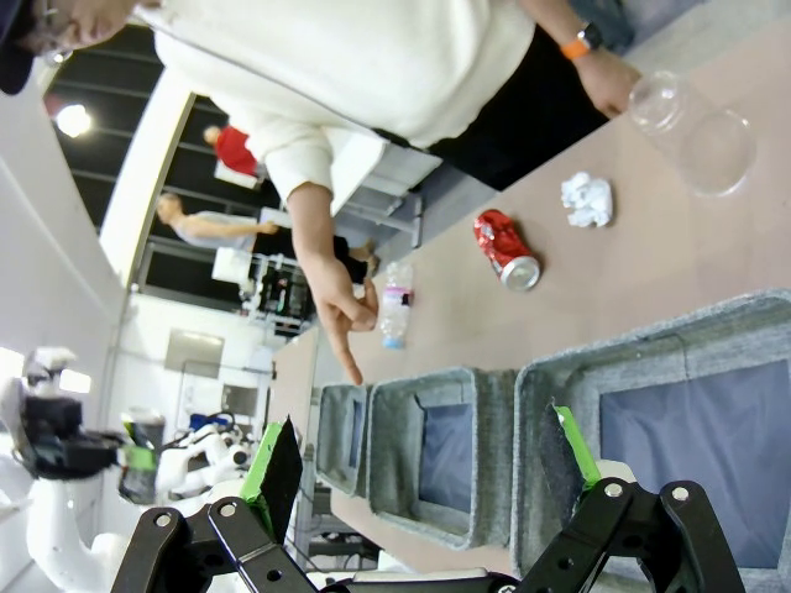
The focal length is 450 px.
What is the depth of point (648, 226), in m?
0.40
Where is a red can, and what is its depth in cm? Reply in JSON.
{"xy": [517, 268], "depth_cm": 53.1}
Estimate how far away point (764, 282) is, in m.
0.27
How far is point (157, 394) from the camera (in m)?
4.87
